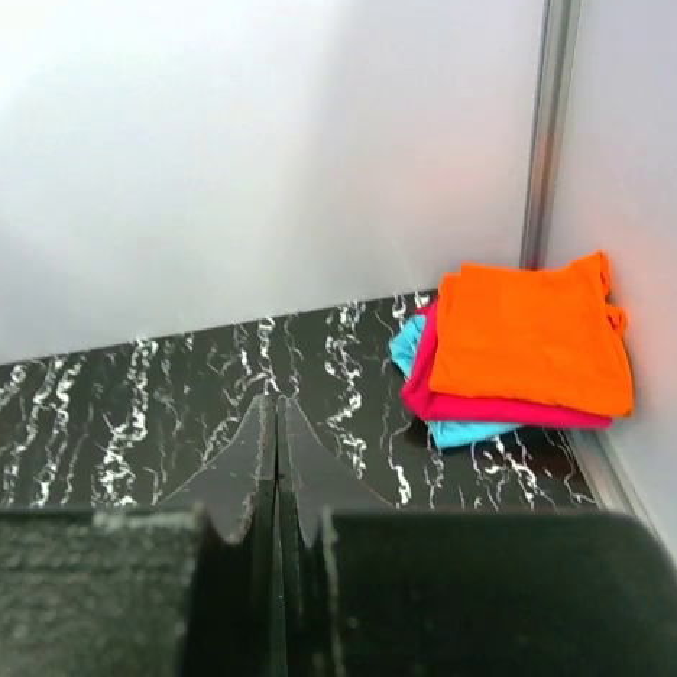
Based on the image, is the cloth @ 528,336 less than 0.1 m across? No
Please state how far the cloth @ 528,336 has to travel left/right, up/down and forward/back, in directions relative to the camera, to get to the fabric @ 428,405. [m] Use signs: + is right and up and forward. (-0.116, -0.087, 0.025)
